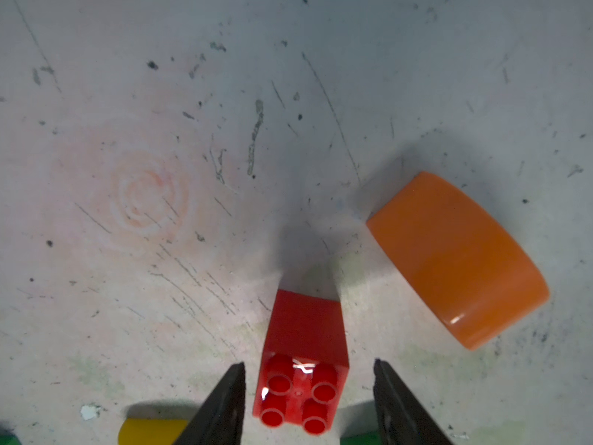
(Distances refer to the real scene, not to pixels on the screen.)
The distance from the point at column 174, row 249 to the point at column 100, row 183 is 4 cm.
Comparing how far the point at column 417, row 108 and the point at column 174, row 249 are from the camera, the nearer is the point at column 417, row 108.
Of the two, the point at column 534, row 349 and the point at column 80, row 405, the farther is the point at column 80, row 405.
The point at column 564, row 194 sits 10 cm from the camera.
